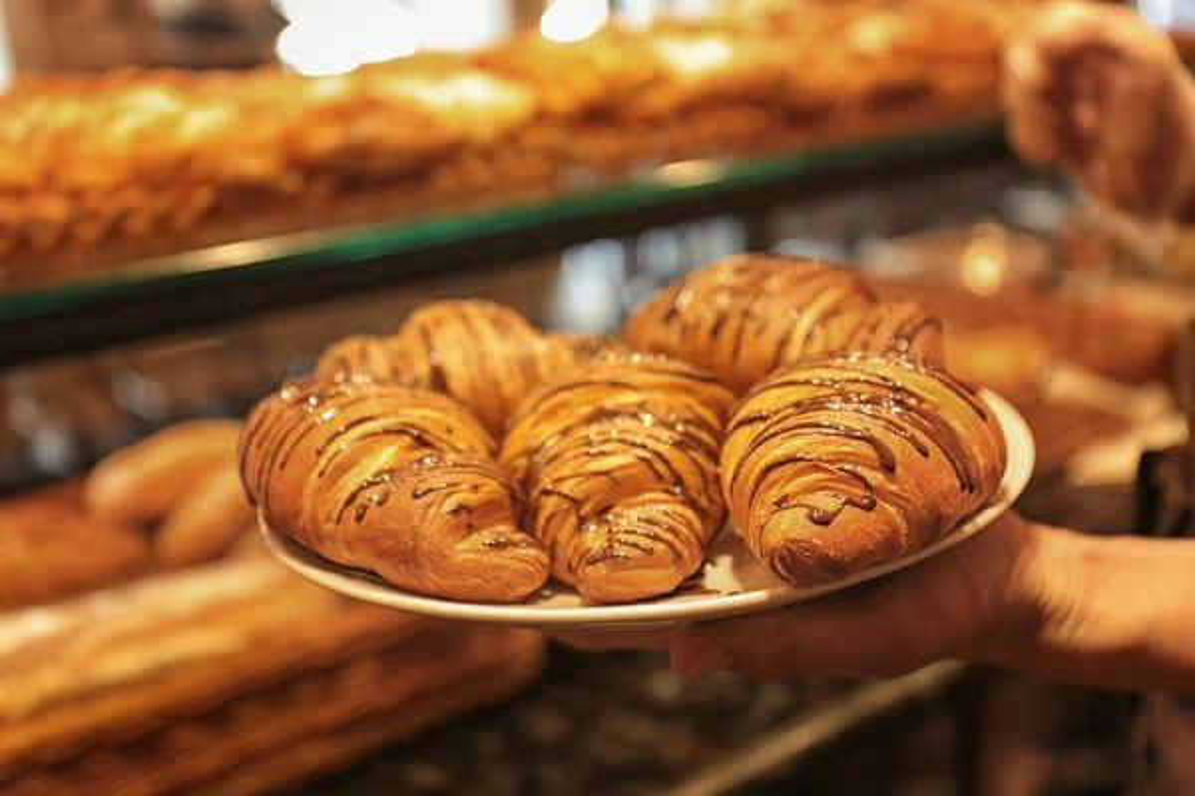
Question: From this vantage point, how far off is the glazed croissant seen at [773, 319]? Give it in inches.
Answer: 29.5 inches.

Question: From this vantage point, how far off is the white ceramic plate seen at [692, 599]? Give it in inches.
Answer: 25.3 inches.

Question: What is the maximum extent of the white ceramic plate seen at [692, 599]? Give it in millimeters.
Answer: 256 millimeters.

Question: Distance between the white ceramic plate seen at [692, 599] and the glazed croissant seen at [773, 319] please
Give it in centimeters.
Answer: 15.1 centimeters.

